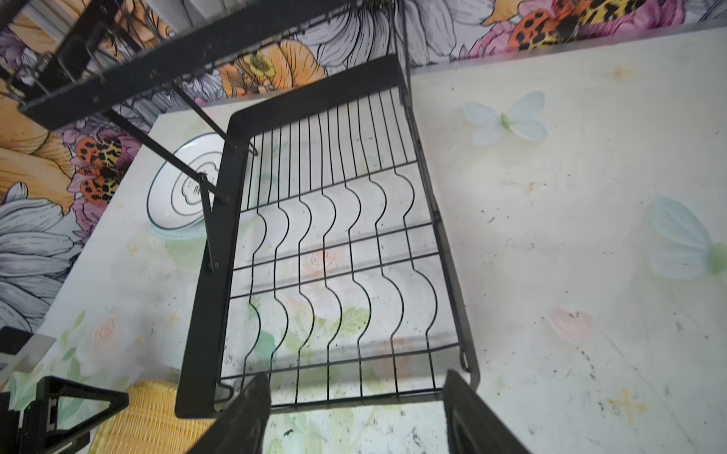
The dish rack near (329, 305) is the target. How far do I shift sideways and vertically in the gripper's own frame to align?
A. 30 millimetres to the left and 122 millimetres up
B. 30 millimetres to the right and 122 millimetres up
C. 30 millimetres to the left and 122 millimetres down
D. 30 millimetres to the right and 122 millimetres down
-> C.
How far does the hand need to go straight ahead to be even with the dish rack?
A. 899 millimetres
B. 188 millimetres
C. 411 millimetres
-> B.
